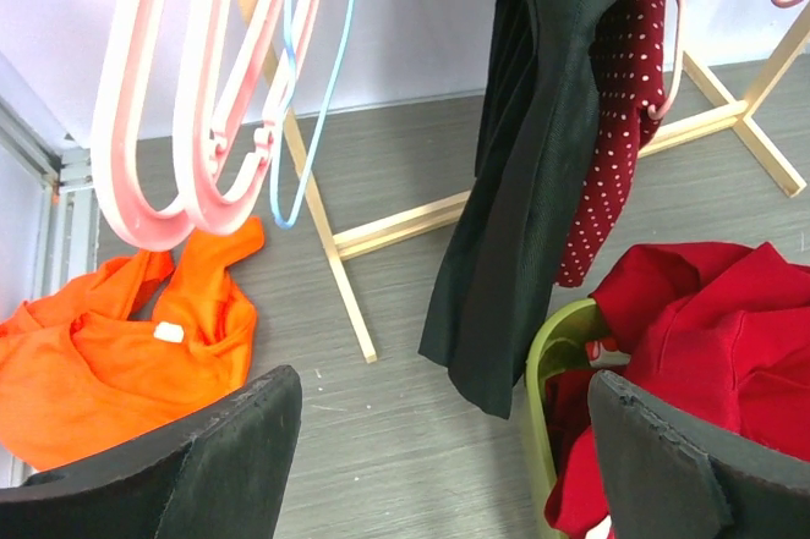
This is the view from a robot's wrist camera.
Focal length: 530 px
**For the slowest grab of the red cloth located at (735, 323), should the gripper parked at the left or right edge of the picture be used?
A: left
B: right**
A

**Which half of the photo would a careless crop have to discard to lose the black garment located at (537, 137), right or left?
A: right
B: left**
A

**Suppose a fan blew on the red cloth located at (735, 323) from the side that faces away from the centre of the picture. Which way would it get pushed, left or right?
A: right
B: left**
B

